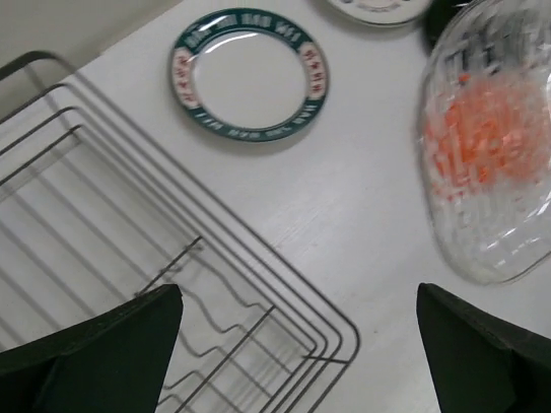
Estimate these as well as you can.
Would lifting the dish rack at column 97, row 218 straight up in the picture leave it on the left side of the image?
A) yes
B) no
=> A)
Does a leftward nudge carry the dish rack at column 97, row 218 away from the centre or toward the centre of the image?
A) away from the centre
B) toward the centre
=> A)
